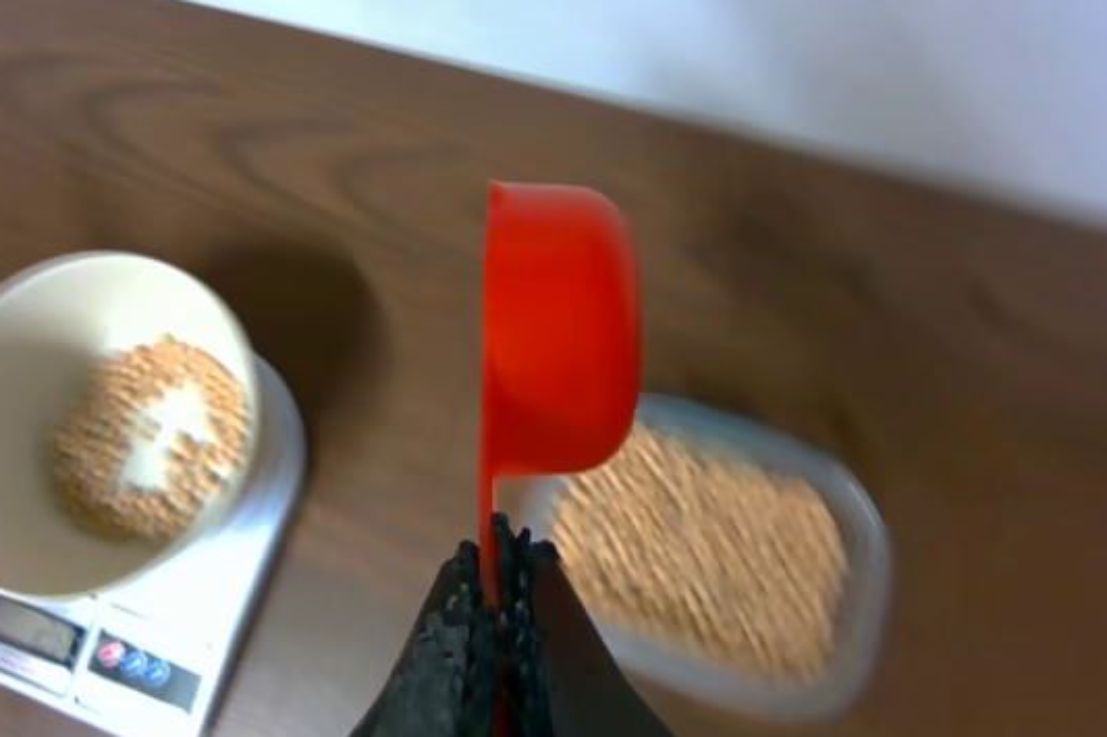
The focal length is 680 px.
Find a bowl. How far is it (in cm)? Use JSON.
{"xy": [88, 418], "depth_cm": 38.0}
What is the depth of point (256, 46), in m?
0.488
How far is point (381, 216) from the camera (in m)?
0.446
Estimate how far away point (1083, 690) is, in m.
0.353
